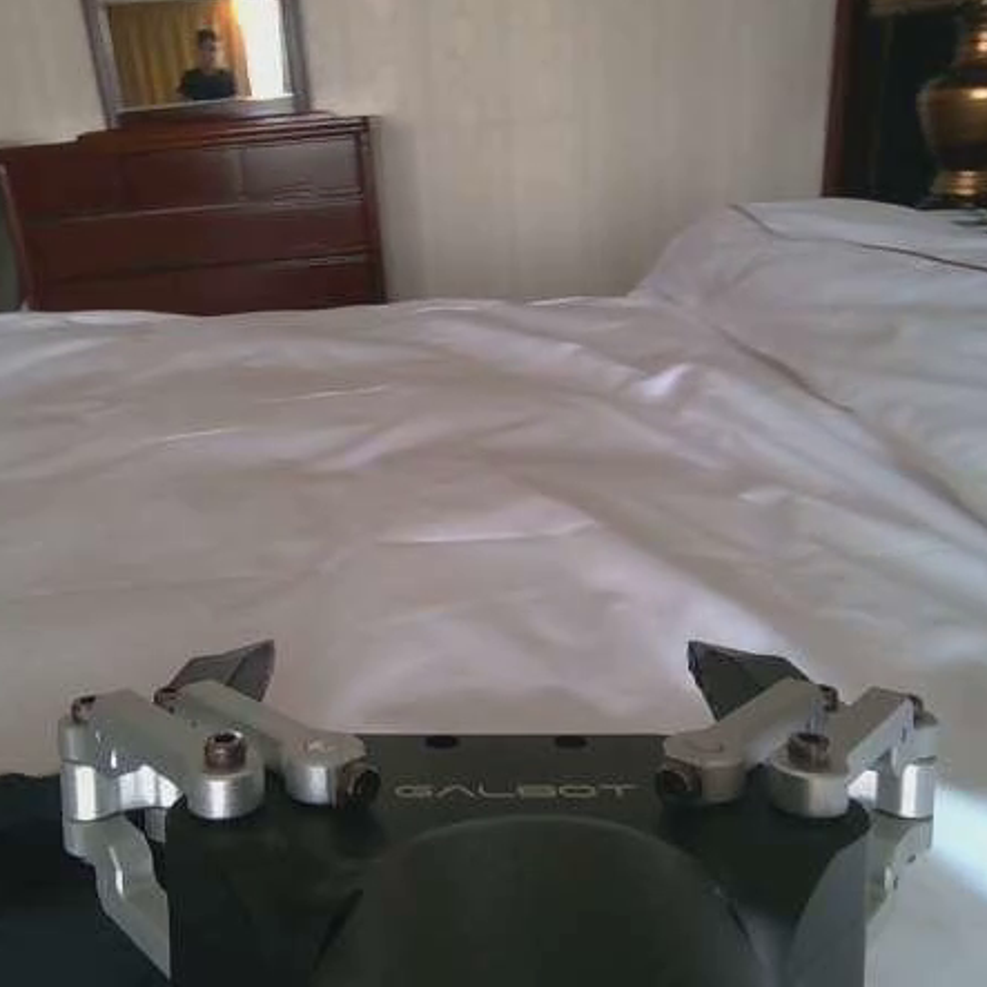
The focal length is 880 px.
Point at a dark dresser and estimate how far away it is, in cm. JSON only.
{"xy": [217, 217], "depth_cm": 269.6}
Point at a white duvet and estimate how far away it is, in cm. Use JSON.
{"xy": [849, 453], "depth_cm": 66.2}
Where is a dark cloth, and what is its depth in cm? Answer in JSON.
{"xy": [197, 85], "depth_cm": 297.1}
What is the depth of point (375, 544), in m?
0.56
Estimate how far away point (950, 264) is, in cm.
76.7
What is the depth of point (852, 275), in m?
0.82
